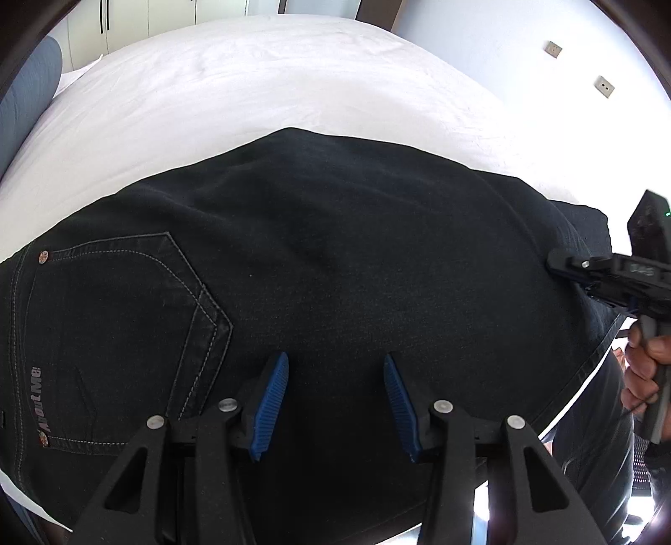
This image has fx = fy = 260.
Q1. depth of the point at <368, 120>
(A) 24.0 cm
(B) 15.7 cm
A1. A

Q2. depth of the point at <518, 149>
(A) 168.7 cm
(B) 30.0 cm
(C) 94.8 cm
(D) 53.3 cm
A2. B

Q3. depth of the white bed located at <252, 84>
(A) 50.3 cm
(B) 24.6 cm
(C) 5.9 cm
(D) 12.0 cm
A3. B

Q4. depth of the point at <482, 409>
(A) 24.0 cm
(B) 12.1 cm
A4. B

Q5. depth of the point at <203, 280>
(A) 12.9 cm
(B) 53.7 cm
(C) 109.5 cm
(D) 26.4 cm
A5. A

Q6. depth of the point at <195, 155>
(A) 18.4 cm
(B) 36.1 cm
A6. A

